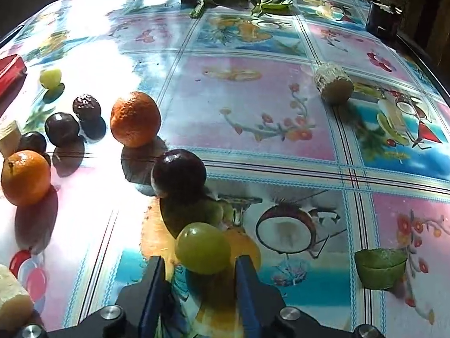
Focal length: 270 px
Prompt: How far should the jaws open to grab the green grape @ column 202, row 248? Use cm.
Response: 2.5 cm wide.

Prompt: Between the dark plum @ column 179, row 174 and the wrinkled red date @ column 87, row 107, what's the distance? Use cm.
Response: Straight line: 10.4 cm.

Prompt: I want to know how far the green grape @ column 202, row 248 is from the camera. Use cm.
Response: Somewhere near 11.1 cm.

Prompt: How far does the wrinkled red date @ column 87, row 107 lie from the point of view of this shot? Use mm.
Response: Maybe 182 mm.

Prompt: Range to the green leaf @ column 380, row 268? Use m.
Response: Estimated at 0.116 m.

